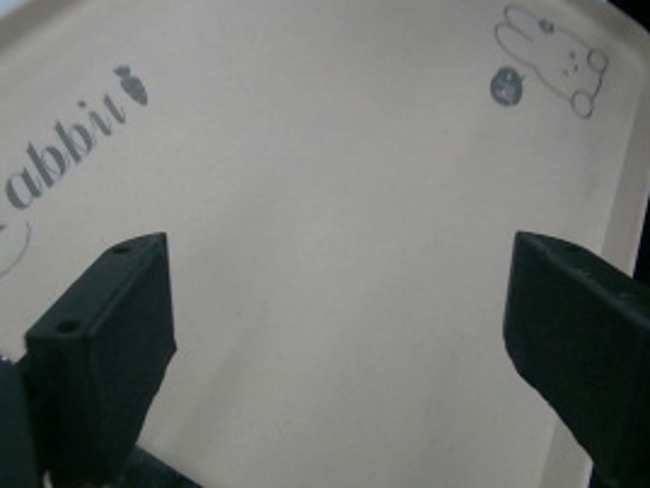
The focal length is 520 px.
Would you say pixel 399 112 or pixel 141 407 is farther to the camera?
pixel 399 112

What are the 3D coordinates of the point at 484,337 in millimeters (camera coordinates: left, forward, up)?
(-62, 208, -36)

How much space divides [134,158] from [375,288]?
0.102 meters

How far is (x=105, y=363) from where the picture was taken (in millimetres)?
69

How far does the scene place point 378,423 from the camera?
17.9 cm

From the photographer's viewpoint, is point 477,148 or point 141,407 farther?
point 477,148

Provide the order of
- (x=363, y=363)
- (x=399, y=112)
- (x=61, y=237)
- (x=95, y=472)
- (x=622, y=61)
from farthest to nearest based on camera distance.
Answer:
(x=622, y=61) → (x=399, y=112) → (x=363, y=363) → (x=61, y=237) → (x=95, y=472)

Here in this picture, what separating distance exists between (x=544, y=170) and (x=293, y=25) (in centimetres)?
14.1

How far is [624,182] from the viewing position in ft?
0.897

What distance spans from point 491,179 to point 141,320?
19.9cm

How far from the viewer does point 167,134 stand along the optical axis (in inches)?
7.71

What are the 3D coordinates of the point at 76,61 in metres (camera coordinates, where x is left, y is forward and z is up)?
(0.096, 0.194, 0.070)

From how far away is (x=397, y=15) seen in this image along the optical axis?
27.4 centimetres

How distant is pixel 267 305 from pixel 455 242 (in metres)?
0.088

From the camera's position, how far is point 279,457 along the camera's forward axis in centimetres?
16.4

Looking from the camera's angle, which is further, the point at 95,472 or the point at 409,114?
the point at 409,114

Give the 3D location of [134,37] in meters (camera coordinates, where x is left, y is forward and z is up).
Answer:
(0.079, 0.209, 0.085)

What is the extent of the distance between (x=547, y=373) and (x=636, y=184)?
0.219 metres

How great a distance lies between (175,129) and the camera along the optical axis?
19.8cm

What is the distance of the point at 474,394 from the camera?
19.6cm

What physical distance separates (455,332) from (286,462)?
0.082 m

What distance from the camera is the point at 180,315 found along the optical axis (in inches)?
6.69

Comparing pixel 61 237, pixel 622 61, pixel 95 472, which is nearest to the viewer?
pixel 95 472
